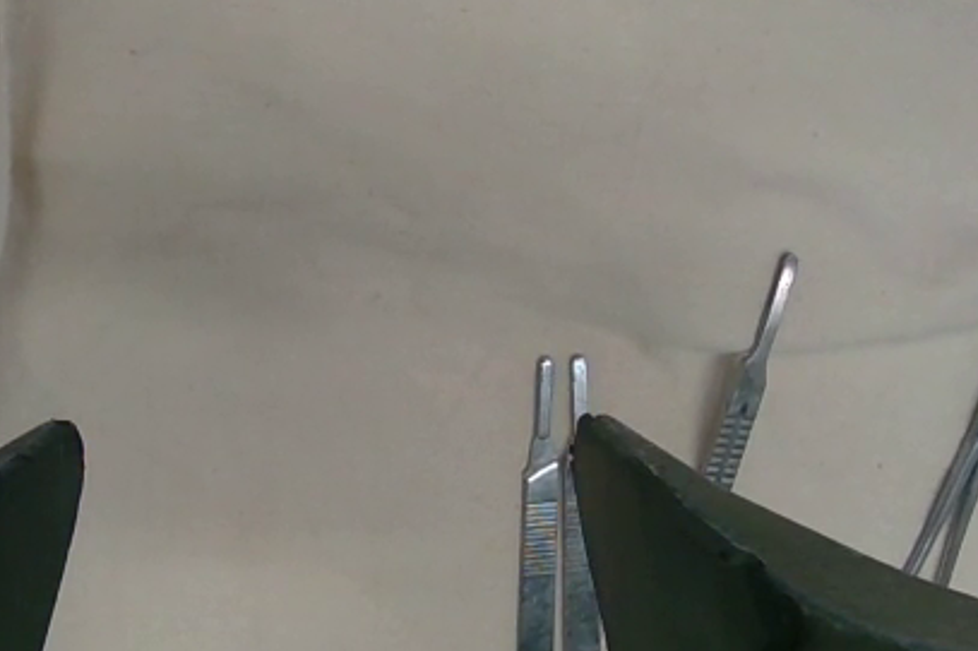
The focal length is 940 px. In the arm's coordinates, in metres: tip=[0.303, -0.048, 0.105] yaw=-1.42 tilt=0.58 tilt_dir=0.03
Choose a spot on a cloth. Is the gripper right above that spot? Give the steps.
Cloth: pixel (421, 39)
Going straight down, the gripper lands at: (313, 275)
Offset right in the image ≈ 0.026 m
Offset up in the image ≈ 0.059 m
Image right, in the arm's axes = (cos(yaw), sin(yaw)) = (cos(-1.42), sin(-1.42)) = (0.150, -0.989)
Image up, in the arm's axes = (-sin(yaw), cos(yaw)) = (0.989, 0.150)
Move = offset right * image right + offset up * image up = 0.026 * (0.150, -0.989) + 0.059 * (0.989, 0.150) = (0.062, -0.017) m
New position = tip + move = (0.303, -0.048) + (0.062, -0.017) = (0.365, -0.065) m
Length of the move = sqrt(0.062^2 + (-0.017)^2) = 0.064 m
Lined up (within 0.02 m)? 0.064 >= 0.02, so no
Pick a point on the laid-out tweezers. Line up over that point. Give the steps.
Laid-out tweezers: pixel (959, 488)
Going straight down, the gripper lands at: (313, 275)
Offset right in the image ≈ 0.190 m
Offset up in the image ≈ -0.068 m
Image right, in the arm's axes = (cos(yaw), sin(yaw)) = (cos(-1.42), sin(-1.42)) = (0.150, -0.989)
Image up, in the arm's axes = (-sin(yaw), cos(yaw)) = (0.989, 0.150)
Move = offset right * image right + offset up * image up = 0.190 * (0.150, -0.989) + (-0.068) * (0.989, 0.150) = (-0.039, -0.198) m
New position = tip + move = (0.303, -0.048) + (-0.039, -0.198) = (0.264, -0.246) m
Length of the move = sqrt((-0.039)^2 + (-0.198)^2) = 0.202 m
Lined up before moving (within 0.02 m)? 0.202 >= 0.02, so no
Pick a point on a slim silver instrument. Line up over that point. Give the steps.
Slim silver instrument: pixel (746, 392)
Going straight down, the gripper lands at: (313, 275)
Offset right in the image ≈ 0.118 m
Offset up in the image ≈ -0.034 m
Image right, in the arm's axes = (cos(yaw), sin(yaw)) = (cos(-1.42), sin(-1.42)) = (0.150, -0.989)
Image up, in the arm's axes = (-sin(yaw), cos(yaw)) = (0.989, 0.150)
Move = offset right * image right + offset up * image up = 0.118 * (0.150, -0.989) + (-0.034) * (0.989, 0.150) = (-0.016, -0.122) m
New position = tip + move = (0.303, -0.048) + (-0.016, -0.122) = (0.287, -0.170) m
Length of the move = sqrt((-0.016)^2 + (-0.122)^2) = 0.123 m
Lined up before moving (within 0.02 m)? 0.123 >= 0.02, so no
